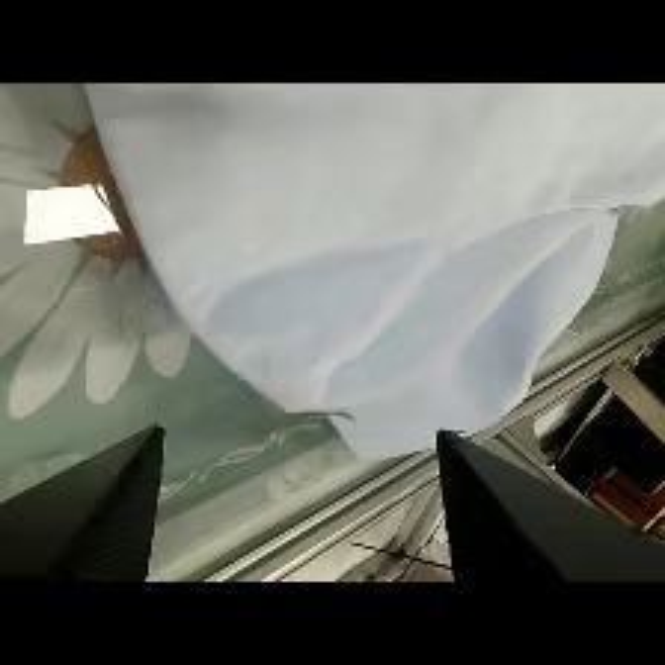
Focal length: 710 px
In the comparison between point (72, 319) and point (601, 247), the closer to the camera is point (72, 319).
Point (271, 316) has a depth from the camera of 0.206 meters.
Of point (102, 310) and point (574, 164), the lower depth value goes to point (102, 310).
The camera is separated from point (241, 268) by 0.183 meters.
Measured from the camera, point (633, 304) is 0.498 meters away.
